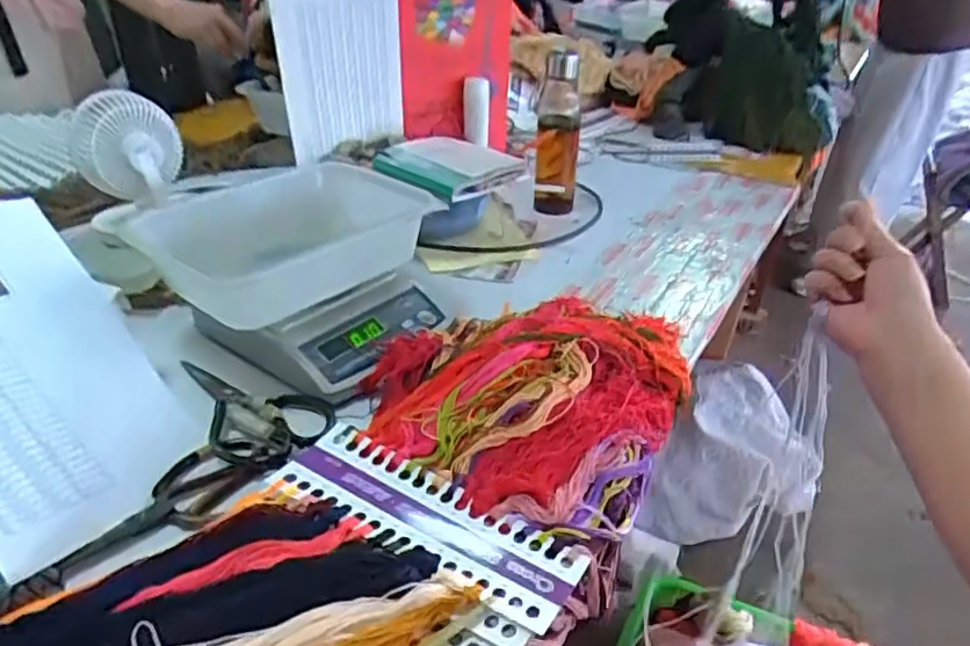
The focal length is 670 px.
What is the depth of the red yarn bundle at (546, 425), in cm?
68.1
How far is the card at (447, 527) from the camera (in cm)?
51.4
